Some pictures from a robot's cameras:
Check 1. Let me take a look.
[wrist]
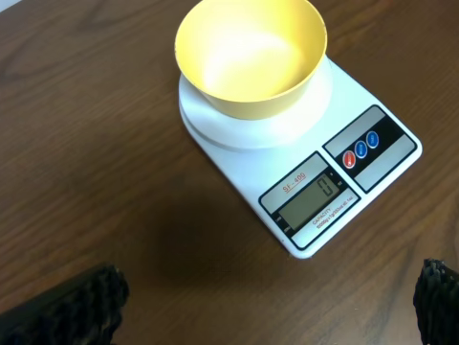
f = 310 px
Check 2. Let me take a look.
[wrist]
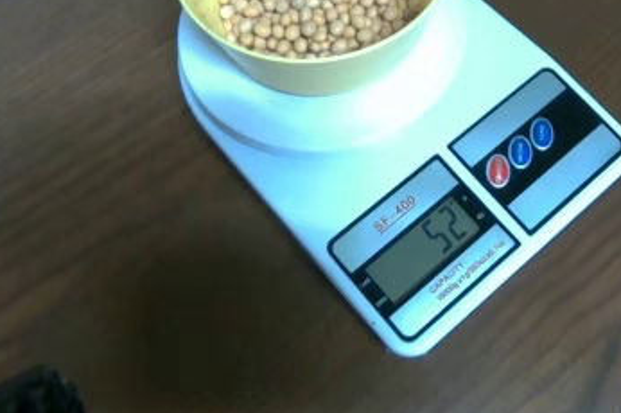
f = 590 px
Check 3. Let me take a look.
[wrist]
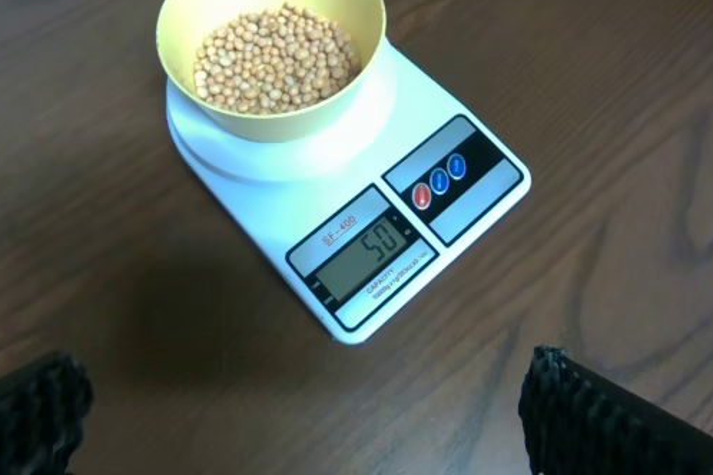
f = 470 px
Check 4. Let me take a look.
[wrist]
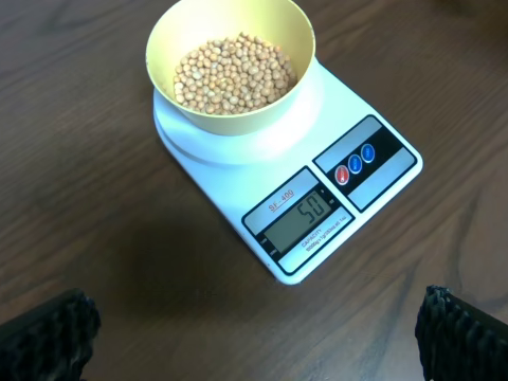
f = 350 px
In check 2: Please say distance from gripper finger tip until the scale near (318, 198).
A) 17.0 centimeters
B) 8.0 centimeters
A) 17.0 centimeters
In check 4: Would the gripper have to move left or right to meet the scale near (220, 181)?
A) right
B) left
B) left
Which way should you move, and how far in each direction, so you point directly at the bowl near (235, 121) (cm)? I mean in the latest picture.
Left 1.6 centimeters, then up 1.3 centimeters.
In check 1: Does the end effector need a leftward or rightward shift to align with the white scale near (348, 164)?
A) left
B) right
B) right
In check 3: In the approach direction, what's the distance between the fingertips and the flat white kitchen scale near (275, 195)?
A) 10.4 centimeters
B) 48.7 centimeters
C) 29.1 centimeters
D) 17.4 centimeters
D) 17.4 centimeters
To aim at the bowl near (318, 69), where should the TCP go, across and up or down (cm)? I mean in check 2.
Left 1.4 centimeters, then up 1.8 centimeters.
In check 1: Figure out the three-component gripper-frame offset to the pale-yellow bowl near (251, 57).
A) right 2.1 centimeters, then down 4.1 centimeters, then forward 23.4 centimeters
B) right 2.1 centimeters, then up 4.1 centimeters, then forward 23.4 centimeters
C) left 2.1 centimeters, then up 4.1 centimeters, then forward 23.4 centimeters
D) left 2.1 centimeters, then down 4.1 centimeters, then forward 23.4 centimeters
C) left 2.1 centimeters, then up 4.1 centimeters, then forward 23.4 centimeters
